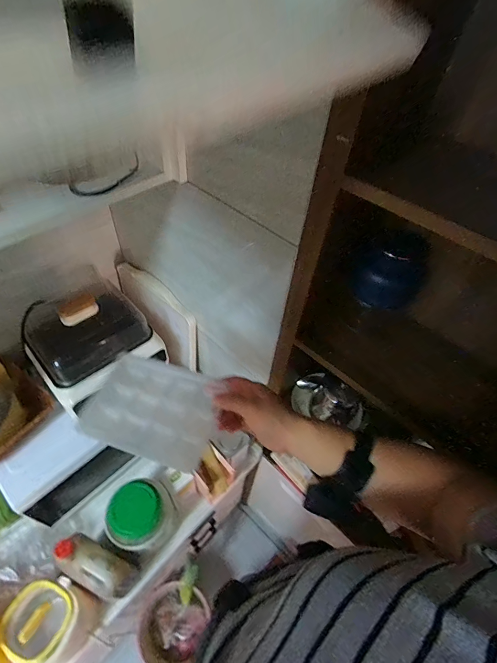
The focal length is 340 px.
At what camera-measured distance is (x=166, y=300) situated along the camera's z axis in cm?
91.7

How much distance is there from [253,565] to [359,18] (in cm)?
195.5

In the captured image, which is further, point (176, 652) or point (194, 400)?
point (176, 652)

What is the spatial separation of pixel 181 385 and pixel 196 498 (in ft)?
2.291

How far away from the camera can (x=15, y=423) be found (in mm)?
789

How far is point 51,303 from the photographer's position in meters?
0.882

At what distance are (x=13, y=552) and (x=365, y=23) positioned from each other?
1.167m

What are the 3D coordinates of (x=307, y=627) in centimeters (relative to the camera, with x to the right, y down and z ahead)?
(4.3, 21.6, 24.6)

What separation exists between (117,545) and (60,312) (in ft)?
1.849

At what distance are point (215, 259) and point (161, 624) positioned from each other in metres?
1.475

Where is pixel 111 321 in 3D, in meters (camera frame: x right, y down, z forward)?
(-0.339, -0.024, 0.831)

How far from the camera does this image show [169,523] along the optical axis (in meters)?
0.920

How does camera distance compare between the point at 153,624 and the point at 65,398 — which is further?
the point at 153,624

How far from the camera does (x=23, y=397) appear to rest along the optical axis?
91.1 centimetres

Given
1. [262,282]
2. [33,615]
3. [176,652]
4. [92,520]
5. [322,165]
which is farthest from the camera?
[176,652]

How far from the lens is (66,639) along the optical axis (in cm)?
74.4

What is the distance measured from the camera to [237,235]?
582 mm

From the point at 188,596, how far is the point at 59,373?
116.7 cm

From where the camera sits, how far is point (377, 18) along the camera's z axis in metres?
0.280

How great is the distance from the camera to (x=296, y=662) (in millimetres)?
230

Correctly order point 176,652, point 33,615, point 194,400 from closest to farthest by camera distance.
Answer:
point 194,400, point 33,615, point 176,652

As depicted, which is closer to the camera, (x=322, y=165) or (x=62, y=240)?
(x=322, y=165)

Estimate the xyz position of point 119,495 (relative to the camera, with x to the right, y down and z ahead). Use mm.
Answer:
(-306, 391, 801)
